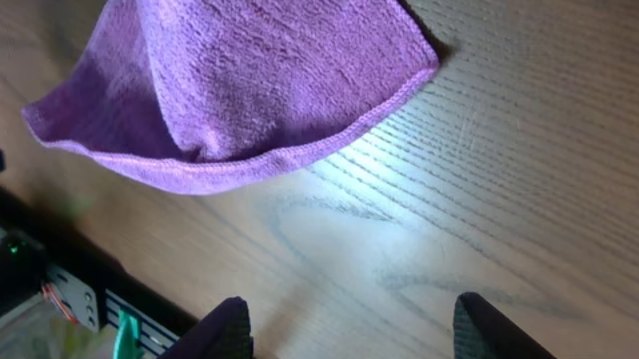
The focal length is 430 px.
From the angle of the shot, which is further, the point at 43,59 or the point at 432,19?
the point at 43,59

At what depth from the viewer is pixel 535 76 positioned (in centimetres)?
18.6

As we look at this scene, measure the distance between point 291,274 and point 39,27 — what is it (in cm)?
26.5

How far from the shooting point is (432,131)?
220mm

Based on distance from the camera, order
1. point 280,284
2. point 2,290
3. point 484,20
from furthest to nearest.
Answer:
point 2,290, point 280,284, point 484,20

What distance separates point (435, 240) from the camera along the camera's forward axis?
248 mm

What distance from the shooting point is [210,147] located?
0.249m

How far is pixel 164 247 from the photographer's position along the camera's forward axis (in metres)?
0.379

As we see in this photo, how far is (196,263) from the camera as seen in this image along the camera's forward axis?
14.48 inches

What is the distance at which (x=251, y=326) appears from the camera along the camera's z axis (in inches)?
14.50

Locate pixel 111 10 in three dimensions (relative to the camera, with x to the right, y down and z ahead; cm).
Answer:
(-12.8, -10.5, 27.1)

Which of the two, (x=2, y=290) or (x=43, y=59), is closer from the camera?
(x=43, y=59)

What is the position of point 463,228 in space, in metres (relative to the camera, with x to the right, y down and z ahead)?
(0.080, 0.027, 0.236)

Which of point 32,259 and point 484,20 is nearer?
point 484,20

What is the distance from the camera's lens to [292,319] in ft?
1.116

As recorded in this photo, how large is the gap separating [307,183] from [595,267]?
0.165m

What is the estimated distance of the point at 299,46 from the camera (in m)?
0.222

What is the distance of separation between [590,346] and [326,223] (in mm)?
166

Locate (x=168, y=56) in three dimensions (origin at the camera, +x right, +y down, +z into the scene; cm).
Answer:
(-7.8, -6.4, 22.7)

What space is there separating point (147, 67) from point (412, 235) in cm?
20.4

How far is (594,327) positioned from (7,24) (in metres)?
0.459

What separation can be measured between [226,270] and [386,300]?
0.136 meters

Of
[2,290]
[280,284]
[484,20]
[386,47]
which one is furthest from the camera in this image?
[2,290]
